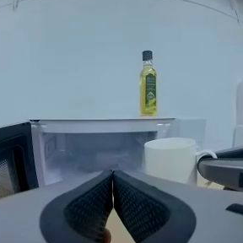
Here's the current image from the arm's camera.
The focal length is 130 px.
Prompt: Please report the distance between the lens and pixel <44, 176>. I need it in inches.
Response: 10.5 inches

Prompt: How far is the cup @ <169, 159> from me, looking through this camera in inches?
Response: 6.6 inches

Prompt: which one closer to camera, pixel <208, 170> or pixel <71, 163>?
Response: pixel <208, 170>

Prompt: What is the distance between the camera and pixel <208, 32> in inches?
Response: 39.5 inches

